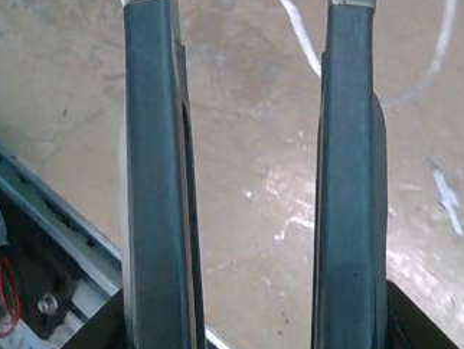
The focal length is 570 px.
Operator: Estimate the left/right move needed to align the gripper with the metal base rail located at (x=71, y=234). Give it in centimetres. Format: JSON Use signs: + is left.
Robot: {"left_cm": 13.4}
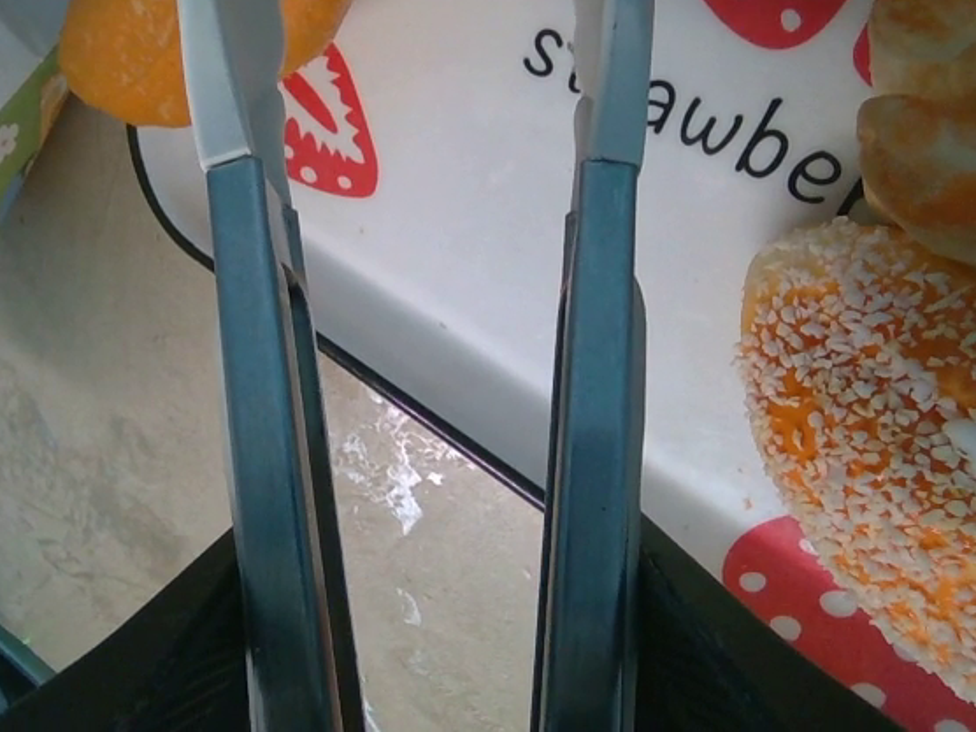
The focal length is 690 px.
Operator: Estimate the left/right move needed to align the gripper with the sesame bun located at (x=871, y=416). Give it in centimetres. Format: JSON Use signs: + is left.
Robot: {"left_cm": -6.8}
